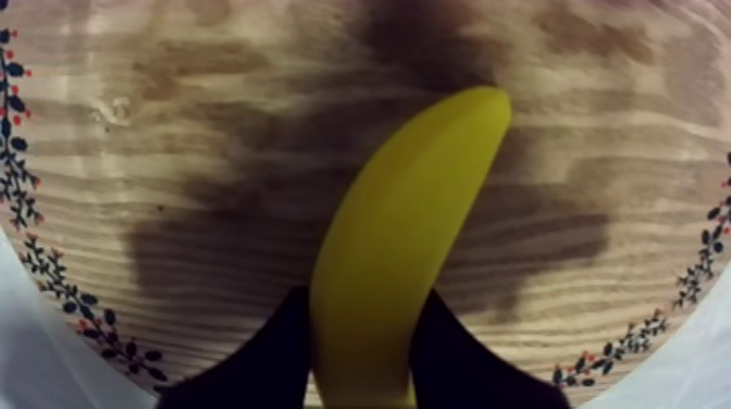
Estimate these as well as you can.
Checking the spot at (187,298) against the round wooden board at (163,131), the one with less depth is the round wooden board at (163,131).
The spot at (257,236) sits 4.9 in from the camera.
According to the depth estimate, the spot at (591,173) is 4.8 in from the camera.
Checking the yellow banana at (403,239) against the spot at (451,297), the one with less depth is the yellow banana at (403,239).
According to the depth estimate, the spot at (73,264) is 4.7 in from the camera.
